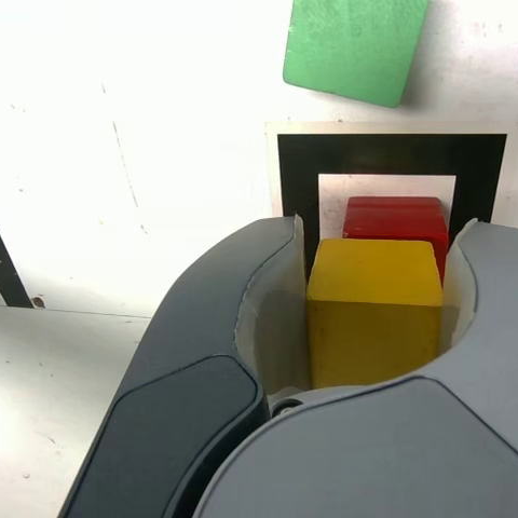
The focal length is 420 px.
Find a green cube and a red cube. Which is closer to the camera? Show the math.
Green cube: at (351, 48), depth ≈ 13.1 cm
Red cube: at (372, 218), depth ≈ 17.4 cm
Comparison: 13.1 < 17.4
Closer to the camera: green cube
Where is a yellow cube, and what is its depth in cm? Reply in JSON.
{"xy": [375, 297], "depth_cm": 12.1}
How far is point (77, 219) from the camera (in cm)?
22.9
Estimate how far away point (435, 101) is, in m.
0.172
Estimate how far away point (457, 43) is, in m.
0.160
